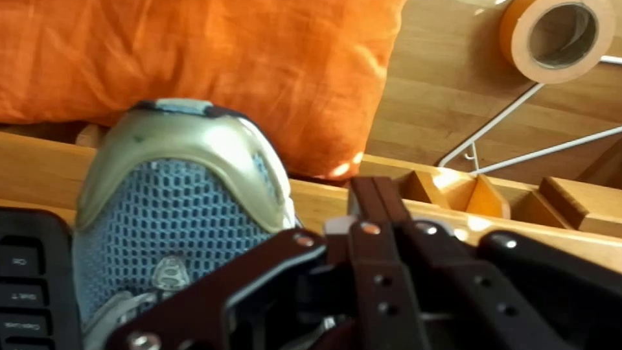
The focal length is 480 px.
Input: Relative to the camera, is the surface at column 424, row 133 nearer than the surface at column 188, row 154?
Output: No.
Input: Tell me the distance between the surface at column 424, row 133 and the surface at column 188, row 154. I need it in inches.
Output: 22.4
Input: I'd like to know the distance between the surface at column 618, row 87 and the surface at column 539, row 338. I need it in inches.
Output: 28.6
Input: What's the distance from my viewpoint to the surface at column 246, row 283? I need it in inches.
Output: 4.1
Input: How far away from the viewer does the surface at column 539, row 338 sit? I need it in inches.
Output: 3.2
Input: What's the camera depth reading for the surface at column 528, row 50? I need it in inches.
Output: 23.5
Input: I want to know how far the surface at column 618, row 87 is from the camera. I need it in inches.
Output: 26.8
